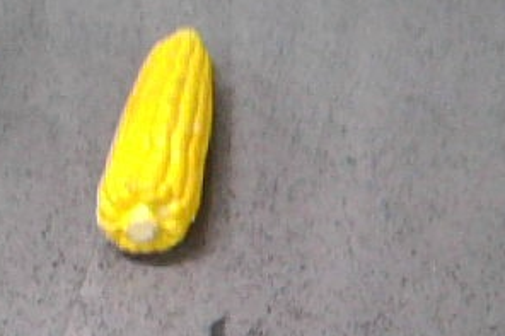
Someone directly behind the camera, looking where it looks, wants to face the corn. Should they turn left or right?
left
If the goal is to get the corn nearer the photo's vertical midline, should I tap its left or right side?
left
